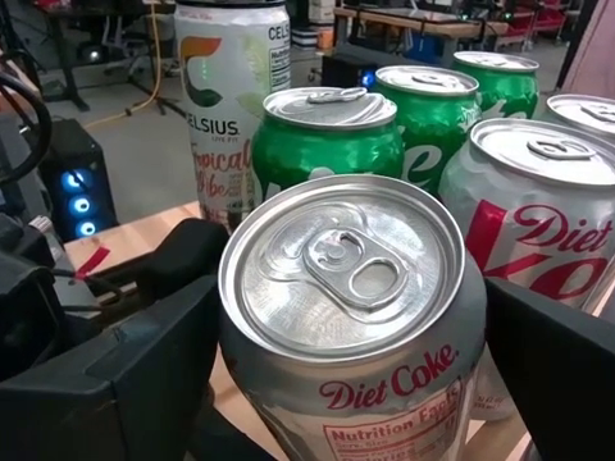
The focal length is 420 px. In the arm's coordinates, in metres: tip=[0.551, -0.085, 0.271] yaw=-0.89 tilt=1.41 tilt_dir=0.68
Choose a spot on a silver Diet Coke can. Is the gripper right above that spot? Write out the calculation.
Silver Diet Coke can: at (350, 277)
Spot straight below the gripper: (361, 297)
Offset right in the image ≈ -0.004 m
Offset up in the image ≈ -0.012 m, after correcting for the viewing angle (in raw pixels, the point is above the landing spot)
Image right, in the arm's axes = (cos(yaw), sin(yaw)) = (cos(-0.89), sin(-0.89)) = (0.629, -0.777)
Image up, in the arm's axes = (-sin(yaw), cos(yaw)) = (0.777, 0.629)
Move = offset right × image right + offset up × image up = -0.004 × (0.629, -0.777) + (-0.012) × (0.777, 0.629) = (-0.012, -0.004) m
Goal = tip + move = (0.551, -0.085) + (-0.012, -0.004) = (0.539, -0.089) m
Length of the move = √((-0.012)² + (-0.004)²) = 0.013 m
Lined up (within 0.02 m)? 0.013 < 0.02, so yes
